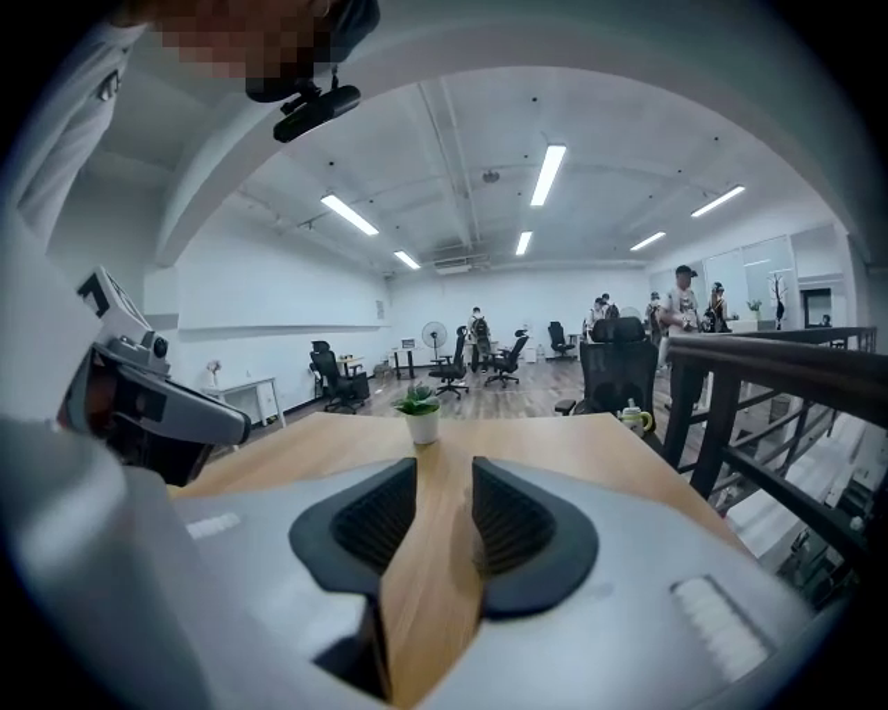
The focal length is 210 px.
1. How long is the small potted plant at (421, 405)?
Maybe 0.16 m.
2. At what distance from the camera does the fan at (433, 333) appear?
It's about 5.70 m away.
